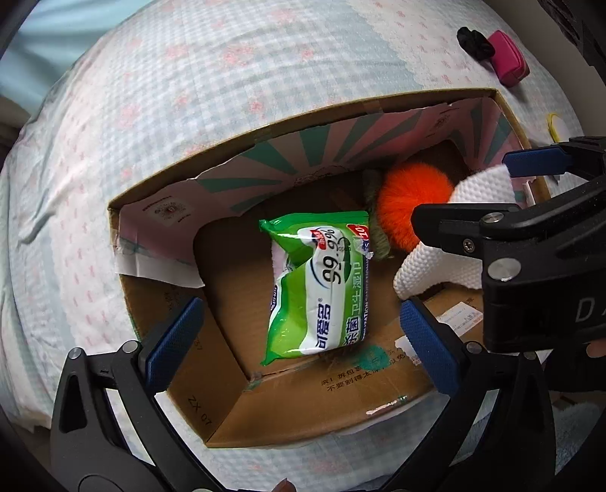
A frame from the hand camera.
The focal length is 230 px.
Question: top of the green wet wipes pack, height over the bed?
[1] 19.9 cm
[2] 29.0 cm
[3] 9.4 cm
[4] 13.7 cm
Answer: [3]

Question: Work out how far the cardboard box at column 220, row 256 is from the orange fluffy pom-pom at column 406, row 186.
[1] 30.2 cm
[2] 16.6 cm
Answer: [2]

